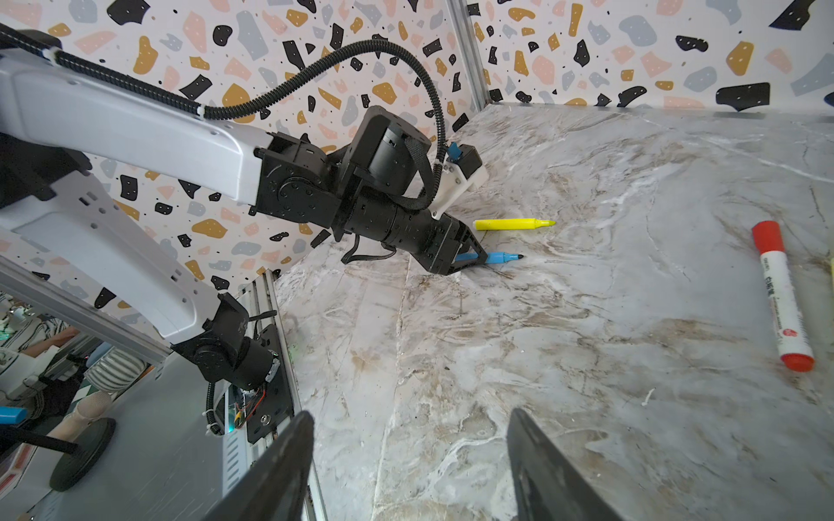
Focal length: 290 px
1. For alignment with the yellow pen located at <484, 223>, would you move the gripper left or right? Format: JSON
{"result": "right"}
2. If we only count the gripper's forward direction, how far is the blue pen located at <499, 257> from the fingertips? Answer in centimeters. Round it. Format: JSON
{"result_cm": 31}
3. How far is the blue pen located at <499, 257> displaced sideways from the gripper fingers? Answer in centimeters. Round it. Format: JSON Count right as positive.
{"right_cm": 13}
